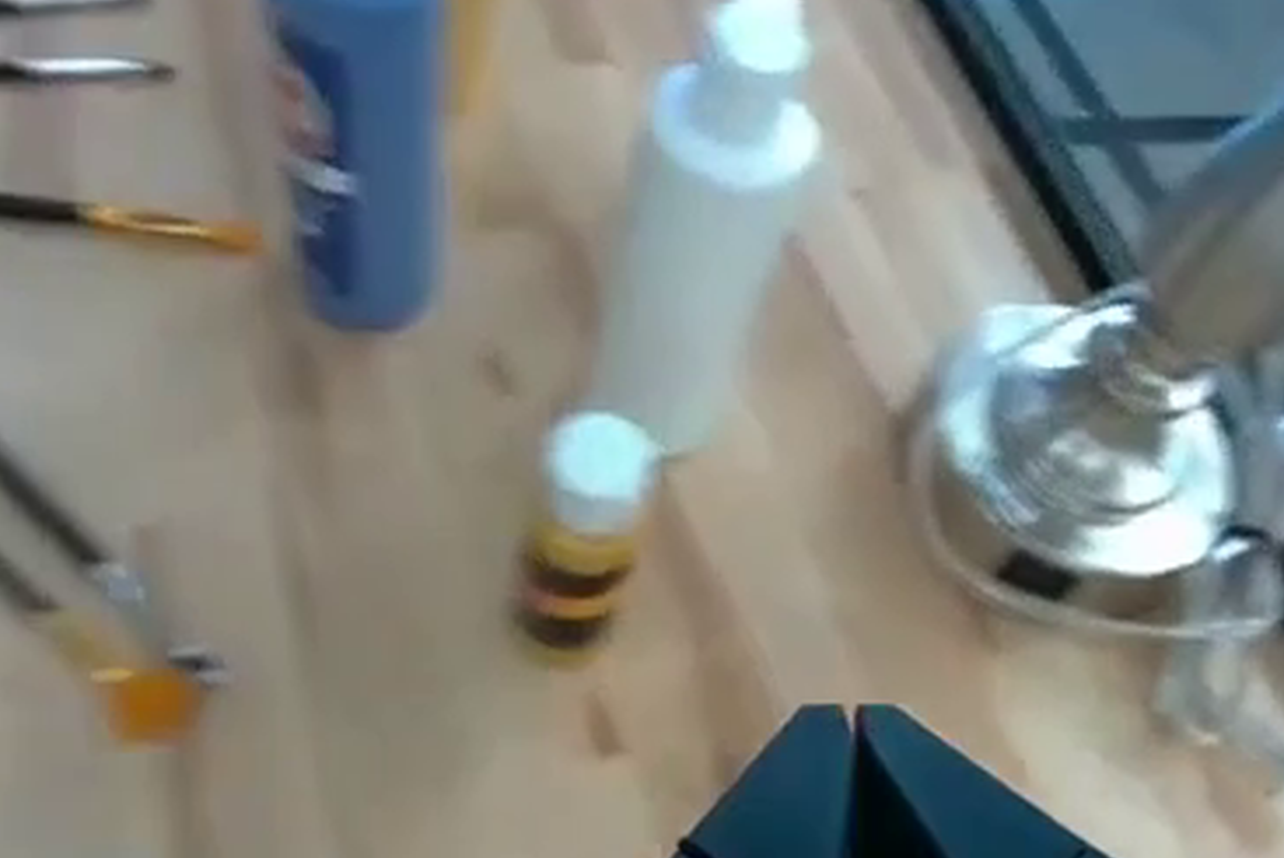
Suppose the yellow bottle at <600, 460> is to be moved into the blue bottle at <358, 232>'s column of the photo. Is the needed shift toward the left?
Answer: yes
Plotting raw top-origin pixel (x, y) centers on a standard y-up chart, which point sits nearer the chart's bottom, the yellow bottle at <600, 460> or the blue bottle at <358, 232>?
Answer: the blue bottle
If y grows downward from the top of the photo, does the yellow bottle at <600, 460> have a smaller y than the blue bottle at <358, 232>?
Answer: no
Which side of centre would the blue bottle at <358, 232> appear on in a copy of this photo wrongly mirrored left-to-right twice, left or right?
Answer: left
